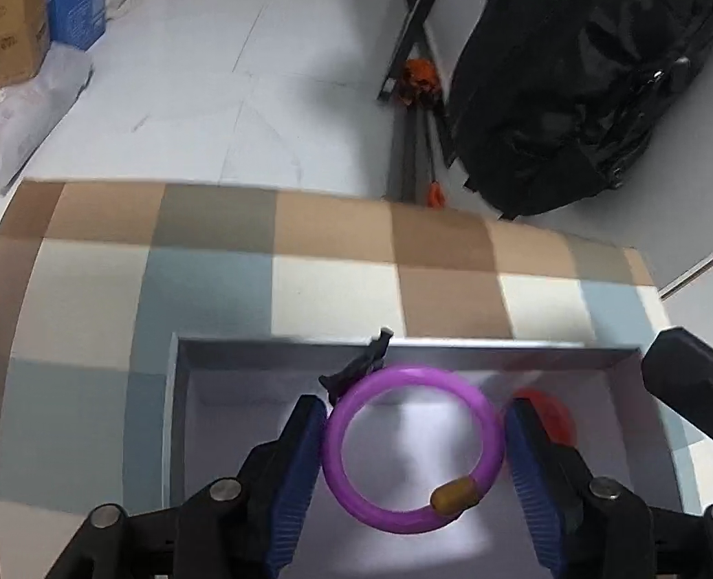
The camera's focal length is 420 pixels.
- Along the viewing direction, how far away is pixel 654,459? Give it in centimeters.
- 13.1 centimeters.
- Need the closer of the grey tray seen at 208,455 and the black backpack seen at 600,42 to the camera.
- The grey tray.
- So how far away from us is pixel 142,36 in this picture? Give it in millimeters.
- 939 millimeters.
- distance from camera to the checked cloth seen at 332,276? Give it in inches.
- 8.1 inches.
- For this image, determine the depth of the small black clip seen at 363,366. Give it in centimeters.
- 12.3 centimeters.
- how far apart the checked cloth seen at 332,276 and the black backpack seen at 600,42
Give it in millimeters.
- 312 millimeters.
